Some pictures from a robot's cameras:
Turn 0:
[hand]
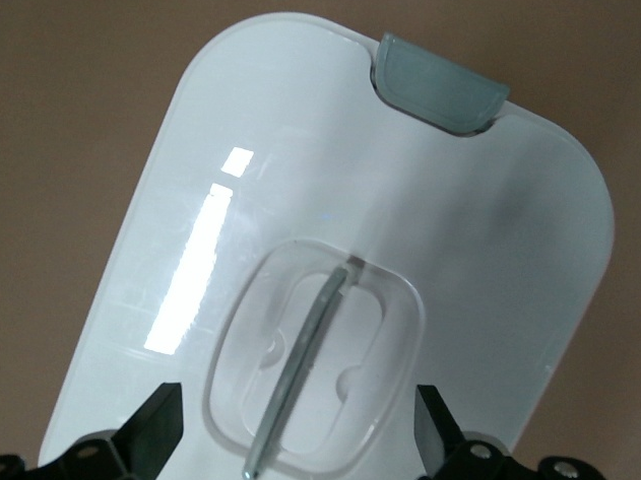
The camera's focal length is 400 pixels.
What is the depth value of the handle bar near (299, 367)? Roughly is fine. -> 26cm
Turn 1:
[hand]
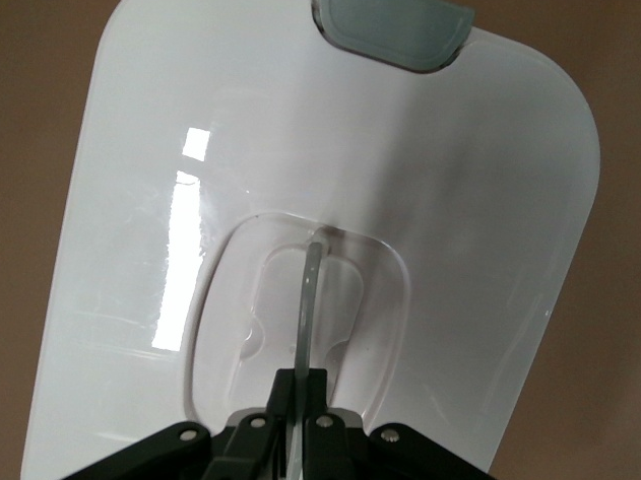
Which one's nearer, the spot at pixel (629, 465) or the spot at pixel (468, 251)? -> The spot at pixel (468, 251)
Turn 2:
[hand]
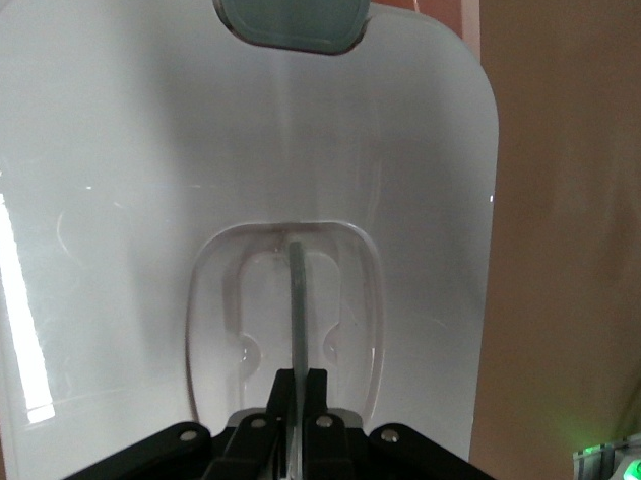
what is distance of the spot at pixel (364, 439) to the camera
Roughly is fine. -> 11cm
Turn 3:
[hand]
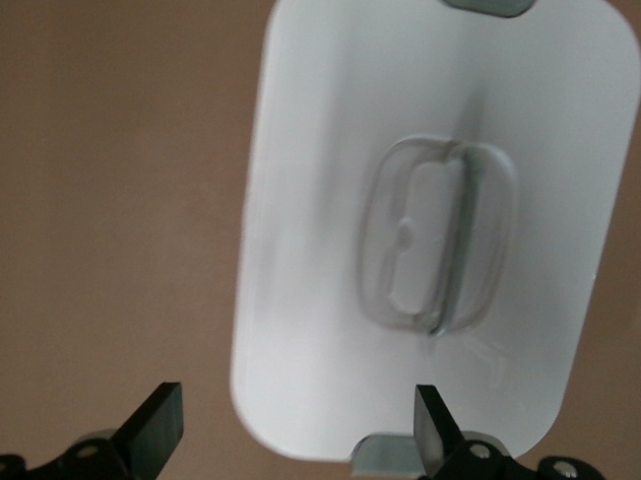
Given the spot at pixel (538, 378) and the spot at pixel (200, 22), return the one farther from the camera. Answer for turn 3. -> The spot at pixel (200, 22)
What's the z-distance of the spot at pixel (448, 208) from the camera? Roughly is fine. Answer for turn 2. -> 23cm
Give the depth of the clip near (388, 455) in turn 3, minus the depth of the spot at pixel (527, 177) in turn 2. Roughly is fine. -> -15cm
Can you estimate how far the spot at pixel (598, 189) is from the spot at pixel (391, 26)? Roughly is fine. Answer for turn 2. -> 38cm
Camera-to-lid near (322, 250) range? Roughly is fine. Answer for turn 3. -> 24cm
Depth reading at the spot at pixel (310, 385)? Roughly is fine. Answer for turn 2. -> 14cm
